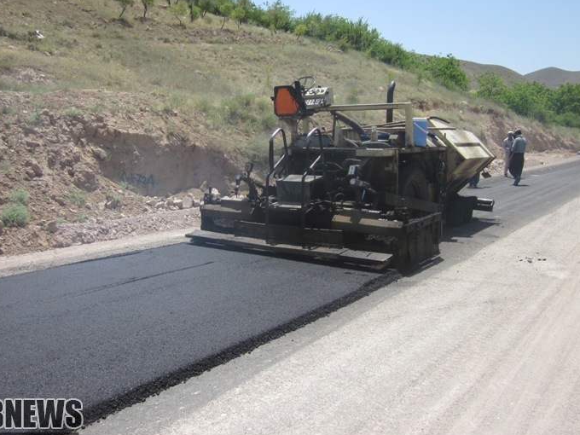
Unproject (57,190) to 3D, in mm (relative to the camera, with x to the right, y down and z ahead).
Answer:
(-4455, -515, 10609)

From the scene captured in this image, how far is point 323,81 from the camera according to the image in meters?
30.6

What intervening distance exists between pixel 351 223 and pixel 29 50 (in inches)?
724

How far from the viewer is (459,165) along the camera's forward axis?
1003cm

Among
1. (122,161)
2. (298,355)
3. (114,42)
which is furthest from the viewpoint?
(114,42)

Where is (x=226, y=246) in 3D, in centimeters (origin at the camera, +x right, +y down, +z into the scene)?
(-91, 41, 794)

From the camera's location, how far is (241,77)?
2694cm

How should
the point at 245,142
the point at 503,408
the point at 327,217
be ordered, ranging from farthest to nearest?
the point at 245,142
the point at 327,217
the point at 503,408

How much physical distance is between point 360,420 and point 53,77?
51.7 ft

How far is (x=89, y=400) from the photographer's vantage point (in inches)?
141

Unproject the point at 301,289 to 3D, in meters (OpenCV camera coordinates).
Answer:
(0.12, 0.79, 6.14)

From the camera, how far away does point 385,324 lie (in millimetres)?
5345

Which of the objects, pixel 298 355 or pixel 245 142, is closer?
pixel 298 355

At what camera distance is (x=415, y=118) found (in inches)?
353

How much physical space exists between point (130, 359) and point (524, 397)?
2865 mm

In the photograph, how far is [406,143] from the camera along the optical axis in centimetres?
821

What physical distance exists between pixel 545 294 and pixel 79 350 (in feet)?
16.5

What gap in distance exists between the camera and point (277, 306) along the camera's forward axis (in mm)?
5567

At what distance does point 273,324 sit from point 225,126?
11.6 metres

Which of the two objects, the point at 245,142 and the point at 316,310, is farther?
the point at 245,142

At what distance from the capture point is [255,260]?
7.32 m

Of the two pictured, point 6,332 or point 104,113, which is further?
point 104,113

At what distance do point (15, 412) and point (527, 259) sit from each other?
22.9 feet
